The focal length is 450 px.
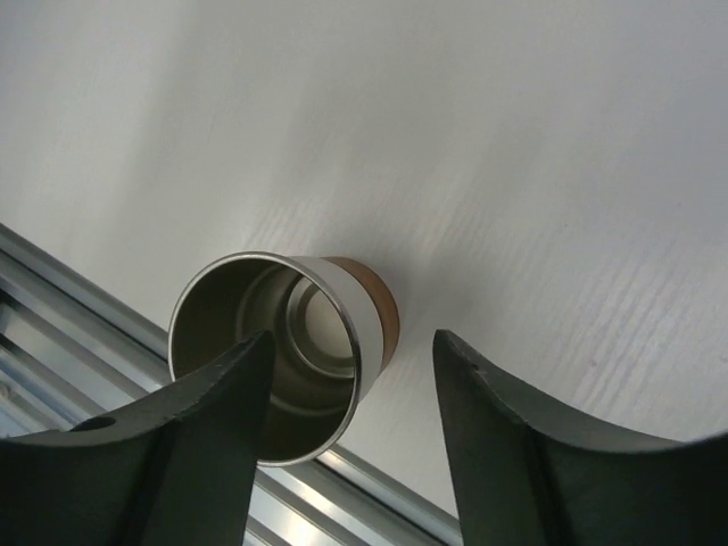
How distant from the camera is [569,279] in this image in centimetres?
20.1

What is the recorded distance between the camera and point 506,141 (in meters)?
0.204

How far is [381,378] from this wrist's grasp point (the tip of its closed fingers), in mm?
91

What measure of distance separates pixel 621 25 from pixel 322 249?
0.551 ft

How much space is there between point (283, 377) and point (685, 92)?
212mm

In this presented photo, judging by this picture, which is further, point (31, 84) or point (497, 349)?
point (31, 84)

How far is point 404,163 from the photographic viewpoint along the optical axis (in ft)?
0.721

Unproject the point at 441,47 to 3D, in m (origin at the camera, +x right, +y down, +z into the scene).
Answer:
(0.037, -0.109, 0.210)

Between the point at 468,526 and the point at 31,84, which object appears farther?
the point at 31,84

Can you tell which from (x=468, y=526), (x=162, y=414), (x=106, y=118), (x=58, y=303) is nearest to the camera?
(x=162, y=414)

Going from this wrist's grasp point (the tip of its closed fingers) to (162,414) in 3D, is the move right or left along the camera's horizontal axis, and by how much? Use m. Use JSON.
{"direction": "left", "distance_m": 0.032}

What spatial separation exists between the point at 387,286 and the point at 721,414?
155 mm

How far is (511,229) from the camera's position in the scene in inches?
8.14

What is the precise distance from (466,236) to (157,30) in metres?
0.216

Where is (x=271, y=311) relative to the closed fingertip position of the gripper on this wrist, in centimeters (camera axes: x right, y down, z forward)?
(-4.2, -0.3, 7.2)

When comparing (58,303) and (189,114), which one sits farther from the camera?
(58,303)

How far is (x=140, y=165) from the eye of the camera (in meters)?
0.271

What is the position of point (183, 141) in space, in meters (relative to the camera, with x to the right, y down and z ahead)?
(-0.105, -0.079, 0.259)

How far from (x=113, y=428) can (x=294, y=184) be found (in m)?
0.185

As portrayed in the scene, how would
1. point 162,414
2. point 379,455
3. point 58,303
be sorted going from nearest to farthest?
point 162,414, point 379,455, point 58,303

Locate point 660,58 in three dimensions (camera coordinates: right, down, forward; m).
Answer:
(0.123, -0.091, 0.183)

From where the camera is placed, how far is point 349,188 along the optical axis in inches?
9.04

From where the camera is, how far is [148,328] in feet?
0.910

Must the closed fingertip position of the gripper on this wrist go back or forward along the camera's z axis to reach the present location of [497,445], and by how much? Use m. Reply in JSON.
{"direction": "back", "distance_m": 0.068}

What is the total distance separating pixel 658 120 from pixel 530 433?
0.177 metres

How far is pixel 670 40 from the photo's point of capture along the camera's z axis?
0.182m

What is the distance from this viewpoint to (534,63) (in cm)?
19.8
